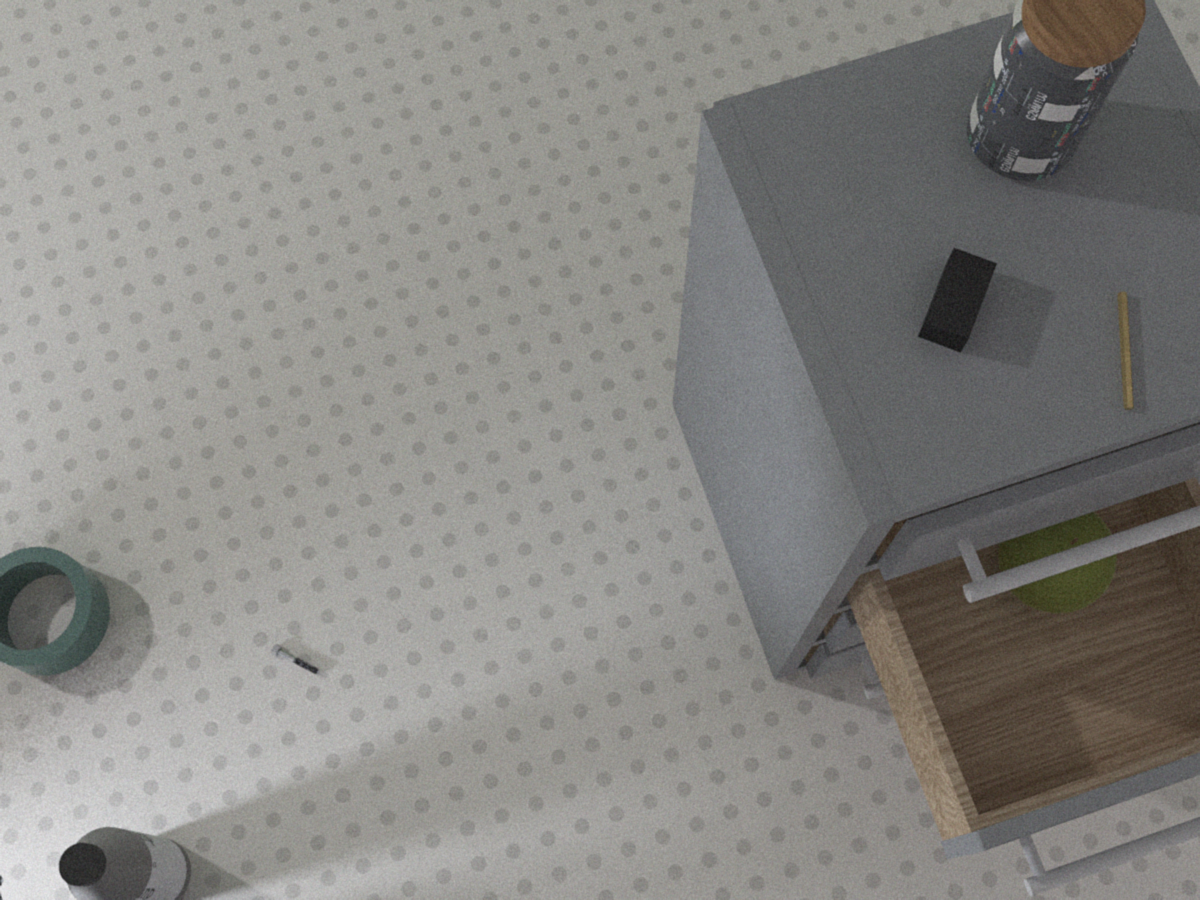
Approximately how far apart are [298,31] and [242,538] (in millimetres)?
522

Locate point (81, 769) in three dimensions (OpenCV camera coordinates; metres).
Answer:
(-0.439, 0.270, 1.253)

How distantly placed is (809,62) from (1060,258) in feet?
2.24

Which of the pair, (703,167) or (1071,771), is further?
(1071,771)

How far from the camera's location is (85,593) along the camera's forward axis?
125.2 cm

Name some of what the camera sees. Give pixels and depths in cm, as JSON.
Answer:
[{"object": "bolt", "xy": [293, 659], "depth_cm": 127.3}, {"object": "block", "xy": [957, 300], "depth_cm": 80.7}]

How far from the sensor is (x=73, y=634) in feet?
4.07

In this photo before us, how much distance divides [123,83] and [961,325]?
3.219 feet

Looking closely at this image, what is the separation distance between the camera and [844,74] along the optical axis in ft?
2.87

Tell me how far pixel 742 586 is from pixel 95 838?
55.6 cm

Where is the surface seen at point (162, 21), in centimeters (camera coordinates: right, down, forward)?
(-43.8, -42.9, 148.2)

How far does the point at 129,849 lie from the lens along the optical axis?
3.604 ft

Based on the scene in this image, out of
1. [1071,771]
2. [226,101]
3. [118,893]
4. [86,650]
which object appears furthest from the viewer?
[226,101]

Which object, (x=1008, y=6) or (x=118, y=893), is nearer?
(x=118, y=893)

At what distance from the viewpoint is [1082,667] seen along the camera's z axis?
100.5 centimetres

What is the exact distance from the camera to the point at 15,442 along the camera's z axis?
4.413ft

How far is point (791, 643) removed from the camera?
3.711ft

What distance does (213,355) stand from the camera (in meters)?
1.37
